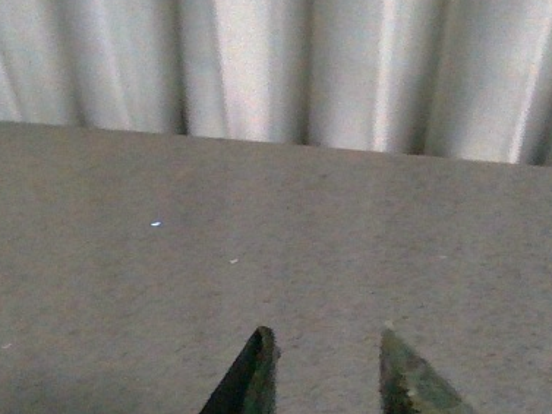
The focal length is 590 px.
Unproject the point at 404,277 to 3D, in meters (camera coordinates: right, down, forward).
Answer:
(0.102, 0.056, 0.463)

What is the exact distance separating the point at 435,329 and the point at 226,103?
0.309 metres

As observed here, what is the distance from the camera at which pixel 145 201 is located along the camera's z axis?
1.811 feet

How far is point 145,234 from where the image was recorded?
0.505 metres

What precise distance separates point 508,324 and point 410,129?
269 mm

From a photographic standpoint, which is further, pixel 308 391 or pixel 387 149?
pixel 387 149

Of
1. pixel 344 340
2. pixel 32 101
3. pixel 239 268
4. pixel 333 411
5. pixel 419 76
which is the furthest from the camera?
pixel 32 101

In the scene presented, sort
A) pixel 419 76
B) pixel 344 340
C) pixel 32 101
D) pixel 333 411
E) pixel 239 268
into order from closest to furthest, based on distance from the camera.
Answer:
pixel 333 411 < pixel 344 340 < pixel 239 268 < pixel 419 76 < pixel 32 101

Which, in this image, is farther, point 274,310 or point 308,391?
point 274,310

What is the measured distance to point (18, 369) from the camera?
0.376m

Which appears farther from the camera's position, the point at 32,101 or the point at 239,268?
the point at 32,101

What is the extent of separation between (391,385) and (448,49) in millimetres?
535

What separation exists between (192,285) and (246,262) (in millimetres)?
50

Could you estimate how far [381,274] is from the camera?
1.527 feet

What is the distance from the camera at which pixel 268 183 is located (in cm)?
58.2

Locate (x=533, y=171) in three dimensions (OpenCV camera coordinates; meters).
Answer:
(0.271, -0.037, 0.618)

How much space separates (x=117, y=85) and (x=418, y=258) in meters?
0.350

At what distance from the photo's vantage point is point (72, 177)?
588 millimetres

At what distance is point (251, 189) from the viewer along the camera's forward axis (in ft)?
1.880

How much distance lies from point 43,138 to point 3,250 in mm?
216

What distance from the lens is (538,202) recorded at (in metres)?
0.564

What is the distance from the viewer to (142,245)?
492mm

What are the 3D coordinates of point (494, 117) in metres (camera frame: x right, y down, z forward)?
(0.214, -0.087, 0.578)
